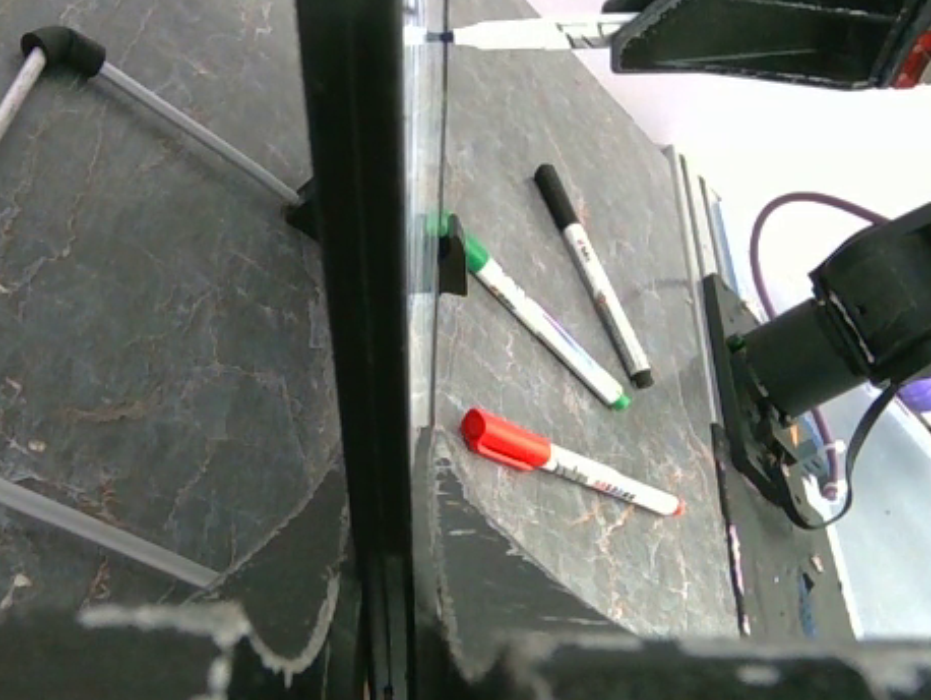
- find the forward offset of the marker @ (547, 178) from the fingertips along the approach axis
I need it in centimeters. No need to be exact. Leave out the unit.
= 31
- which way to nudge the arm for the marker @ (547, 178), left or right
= right
